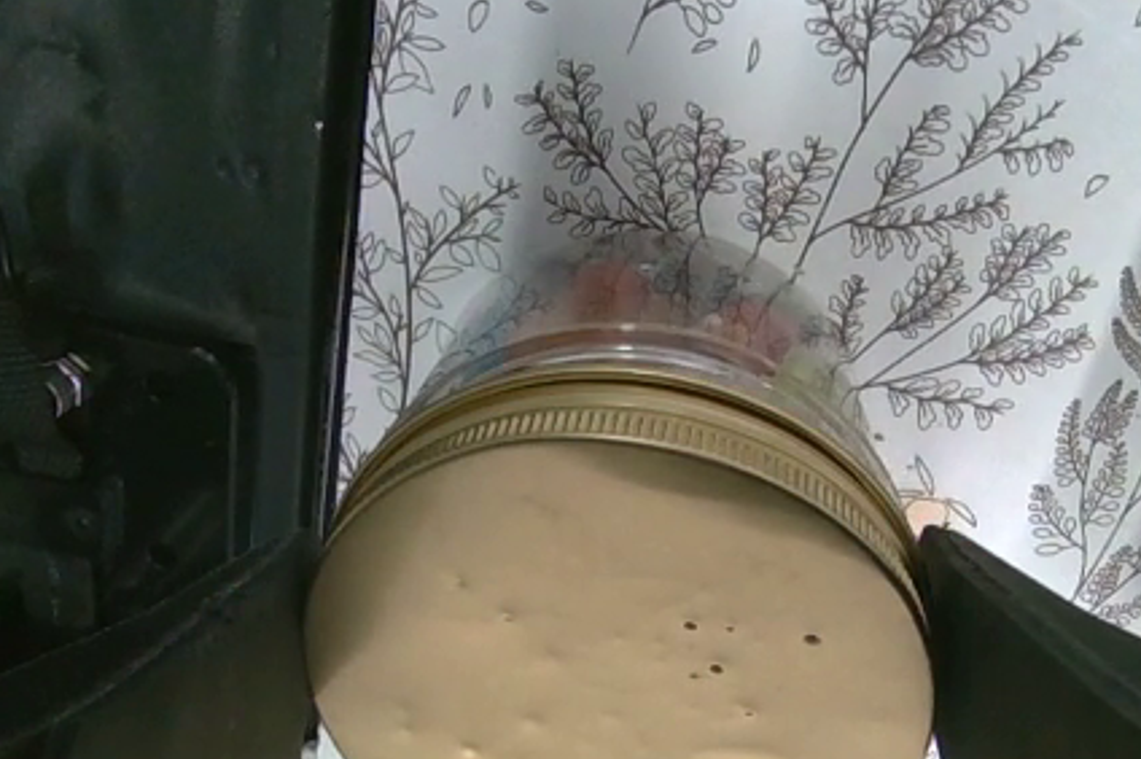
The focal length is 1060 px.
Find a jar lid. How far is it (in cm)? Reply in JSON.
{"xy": [617, 660], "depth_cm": 12.6}
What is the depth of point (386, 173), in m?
0.184
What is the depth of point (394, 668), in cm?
13.0
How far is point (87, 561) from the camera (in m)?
0.226
